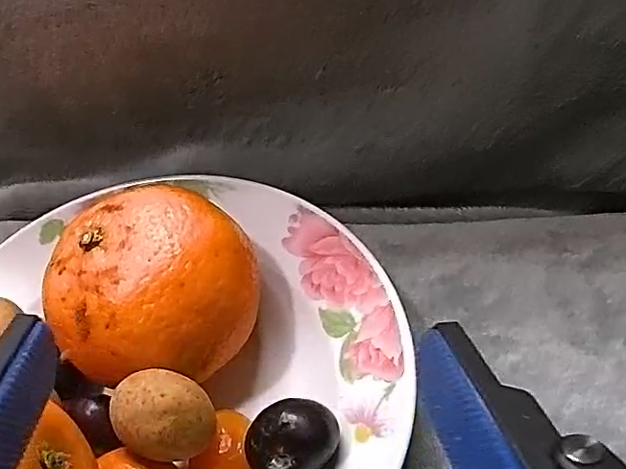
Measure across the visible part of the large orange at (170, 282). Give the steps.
Actual size ~ 6.9 cm
Opposite edges: (42, 287), (258, 280)
Size in pixels = sqrt((258 - 42)**2 + (287 - 280)**2) = 216 px
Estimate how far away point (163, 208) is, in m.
0.181
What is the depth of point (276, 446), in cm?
14.7
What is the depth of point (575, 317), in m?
0.183
